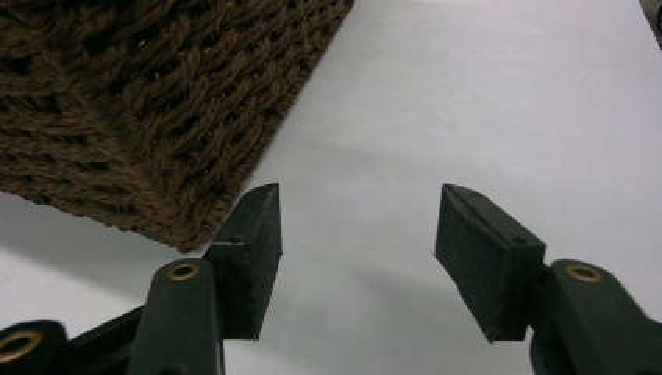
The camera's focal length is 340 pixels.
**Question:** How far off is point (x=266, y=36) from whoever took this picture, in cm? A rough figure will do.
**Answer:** around 16 cm

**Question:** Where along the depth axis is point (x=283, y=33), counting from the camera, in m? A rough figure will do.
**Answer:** around 0.17 m

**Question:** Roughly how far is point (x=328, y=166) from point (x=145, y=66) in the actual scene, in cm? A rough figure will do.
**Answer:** around 10 cm

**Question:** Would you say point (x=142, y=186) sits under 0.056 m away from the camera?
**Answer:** nope

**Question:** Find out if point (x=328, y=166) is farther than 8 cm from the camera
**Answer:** yep

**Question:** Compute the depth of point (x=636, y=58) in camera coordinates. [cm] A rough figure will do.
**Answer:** around 22 cm

